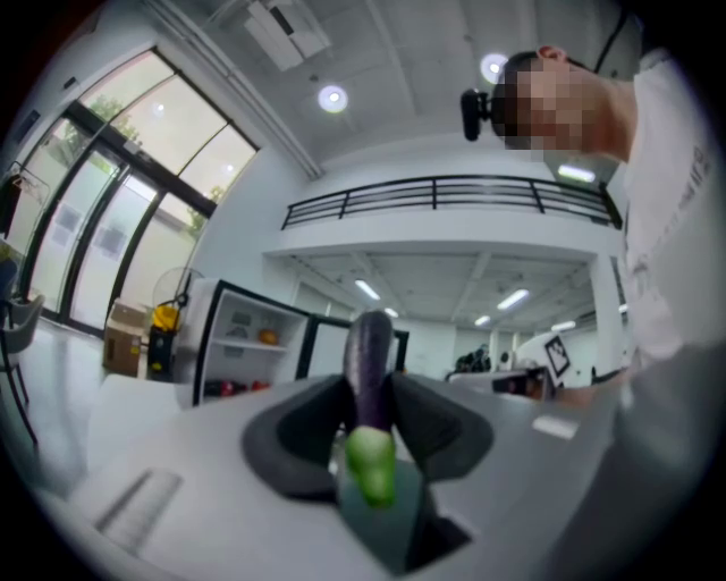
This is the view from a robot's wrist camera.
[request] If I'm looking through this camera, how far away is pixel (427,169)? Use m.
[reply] 2.50 m
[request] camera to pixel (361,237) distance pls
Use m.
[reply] 2.25 m
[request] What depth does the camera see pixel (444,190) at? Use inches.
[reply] 86 in
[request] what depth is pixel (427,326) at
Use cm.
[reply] 615 cm
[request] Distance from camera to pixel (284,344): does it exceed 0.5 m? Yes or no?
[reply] Yes
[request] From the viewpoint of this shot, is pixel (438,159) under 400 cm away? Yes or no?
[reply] Yes
